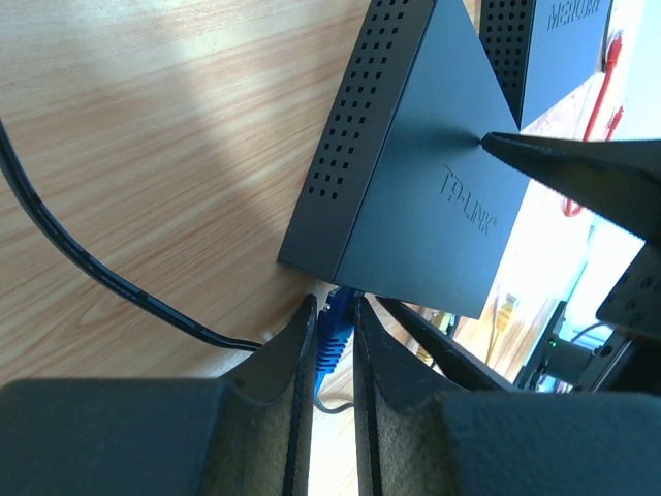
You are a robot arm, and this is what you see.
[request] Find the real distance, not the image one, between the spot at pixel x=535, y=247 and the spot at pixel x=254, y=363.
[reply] 41.2 cm
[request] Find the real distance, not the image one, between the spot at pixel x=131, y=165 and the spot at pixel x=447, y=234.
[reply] 12.4 cm
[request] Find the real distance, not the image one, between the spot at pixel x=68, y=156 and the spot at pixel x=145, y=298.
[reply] 3.7 cm
